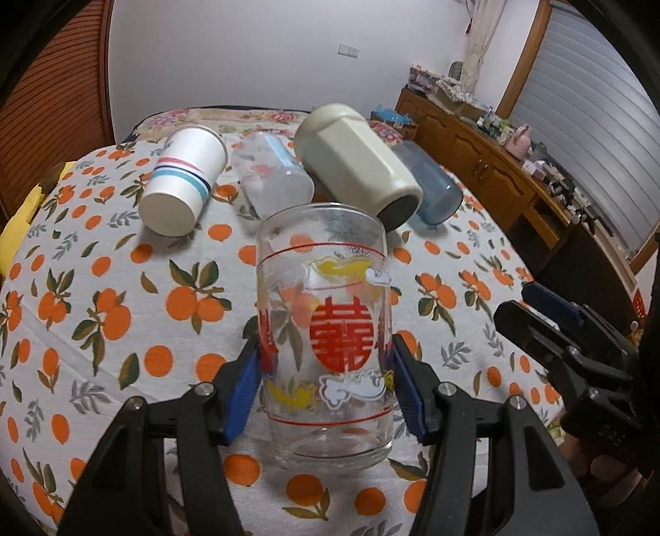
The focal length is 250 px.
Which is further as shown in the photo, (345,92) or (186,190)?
(345,92)

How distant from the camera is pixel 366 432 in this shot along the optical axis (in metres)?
0.08

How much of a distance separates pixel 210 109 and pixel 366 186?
1.26m

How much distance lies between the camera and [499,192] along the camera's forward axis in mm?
1159

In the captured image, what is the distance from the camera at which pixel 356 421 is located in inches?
3.03

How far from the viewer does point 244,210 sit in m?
0.22

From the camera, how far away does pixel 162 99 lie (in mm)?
1307

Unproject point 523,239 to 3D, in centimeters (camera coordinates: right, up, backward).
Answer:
(105.0, 18.5, -105.8)

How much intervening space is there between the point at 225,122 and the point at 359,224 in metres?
1.17

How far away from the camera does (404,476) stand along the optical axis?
117 mm

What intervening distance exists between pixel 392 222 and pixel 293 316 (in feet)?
0.56

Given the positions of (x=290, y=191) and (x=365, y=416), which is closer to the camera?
(x=365, y=416)

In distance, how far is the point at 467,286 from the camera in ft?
0.79

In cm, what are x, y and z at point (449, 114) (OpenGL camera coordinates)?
(85.8, 113.4, -138.6)

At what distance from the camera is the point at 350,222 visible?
9.7 centimetres

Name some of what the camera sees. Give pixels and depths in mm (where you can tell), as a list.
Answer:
- clear glass cup (323, 342)
- striped paper cup (182, 182): 155 mm
- clear plastic cup (272, 177)
- blue-grey cup (429, 189): 253 mm
- cream tumbler (355, 160): 205 mm

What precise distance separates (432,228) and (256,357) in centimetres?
26.0

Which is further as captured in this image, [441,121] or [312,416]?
[441,121]
